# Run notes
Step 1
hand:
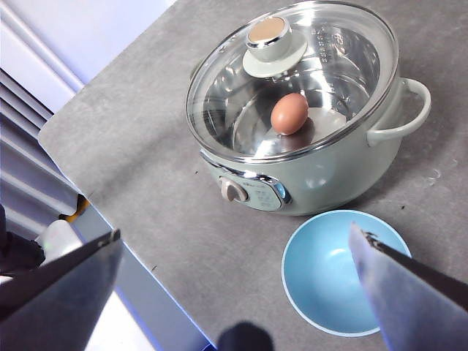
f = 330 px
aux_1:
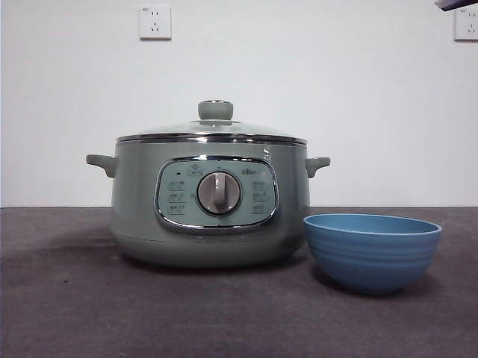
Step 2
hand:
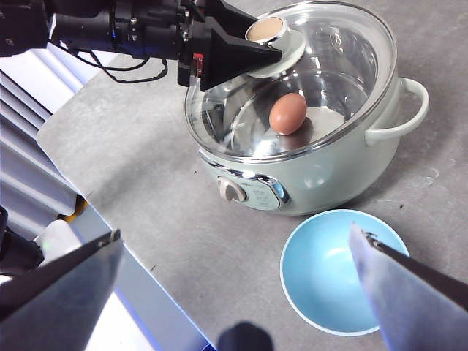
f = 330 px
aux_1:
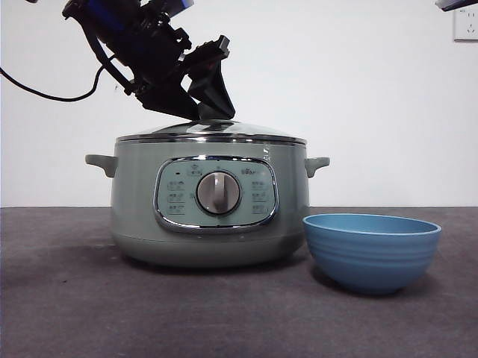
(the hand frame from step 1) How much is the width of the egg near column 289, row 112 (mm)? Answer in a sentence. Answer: A gripper closing on the egg near column 289, row 112 needs an opening of about 53mm.
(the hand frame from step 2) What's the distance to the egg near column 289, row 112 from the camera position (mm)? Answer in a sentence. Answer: The camera is separated from the egg near column 289, row 112 by 403mm.
